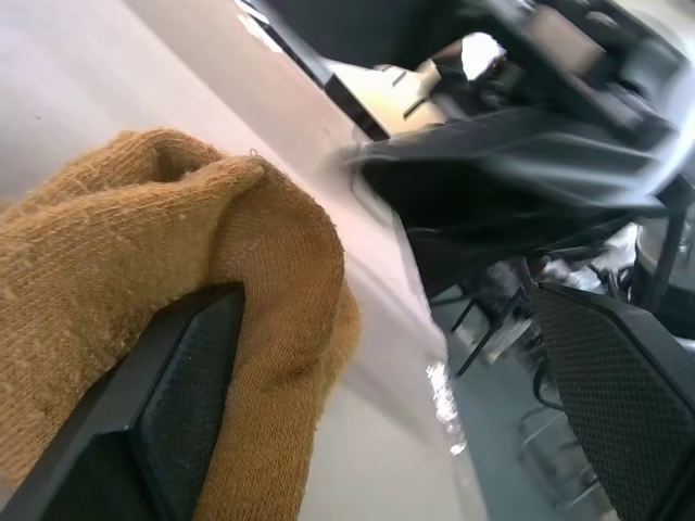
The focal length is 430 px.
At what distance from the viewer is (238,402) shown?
0.272 ft

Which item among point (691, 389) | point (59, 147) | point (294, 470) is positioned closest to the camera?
point (691, 389)

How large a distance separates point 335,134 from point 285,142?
0.14 meters

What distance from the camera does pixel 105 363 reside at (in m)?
0.07

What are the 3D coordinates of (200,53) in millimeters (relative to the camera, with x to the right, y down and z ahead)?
(-95, -138, 278)

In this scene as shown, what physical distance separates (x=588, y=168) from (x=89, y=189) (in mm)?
102

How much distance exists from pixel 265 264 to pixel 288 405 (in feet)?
0.10

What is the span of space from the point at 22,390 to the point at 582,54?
0.402 ft

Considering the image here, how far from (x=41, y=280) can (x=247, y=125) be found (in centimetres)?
21.9

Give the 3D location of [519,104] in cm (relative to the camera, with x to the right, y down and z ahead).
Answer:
(4.0, -3.7, 9.9)

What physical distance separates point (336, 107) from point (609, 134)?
42.7 cm

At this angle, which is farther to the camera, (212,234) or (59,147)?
(59,147)

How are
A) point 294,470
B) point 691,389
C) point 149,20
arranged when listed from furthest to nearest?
point 149,20 → point 294,470 → point 691,389

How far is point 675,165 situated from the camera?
0.335 ft

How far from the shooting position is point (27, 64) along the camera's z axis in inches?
5.67

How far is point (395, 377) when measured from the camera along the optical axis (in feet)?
0.65

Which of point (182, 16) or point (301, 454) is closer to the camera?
point (301, 454)

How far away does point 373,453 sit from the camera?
0.15 meters

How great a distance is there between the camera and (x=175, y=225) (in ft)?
0.24

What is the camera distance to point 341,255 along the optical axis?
97 millimetres

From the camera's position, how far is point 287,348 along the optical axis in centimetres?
9.0

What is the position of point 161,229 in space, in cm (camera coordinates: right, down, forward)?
(-3.1, -0.6, 7.2)

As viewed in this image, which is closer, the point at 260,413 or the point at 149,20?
the point at 260,413
